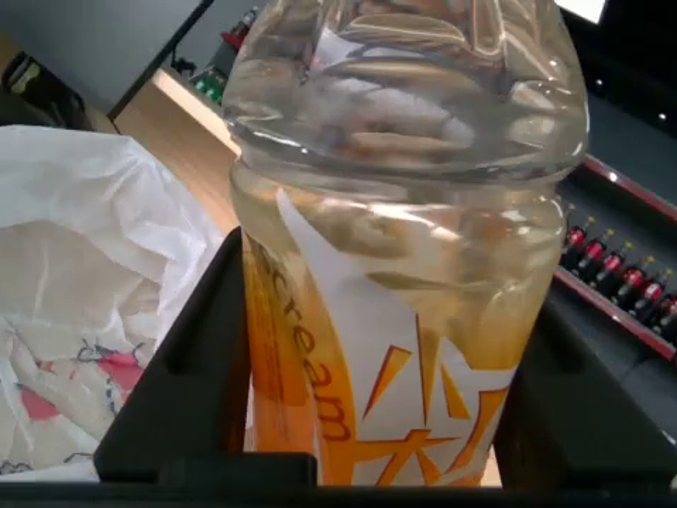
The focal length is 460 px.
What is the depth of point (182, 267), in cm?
37.9
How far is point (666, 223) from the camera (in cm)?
158.3
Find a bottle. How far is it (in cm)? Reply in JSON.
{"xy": [633, 275], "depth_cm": 165.7}
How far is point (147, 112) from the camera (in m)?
0.629
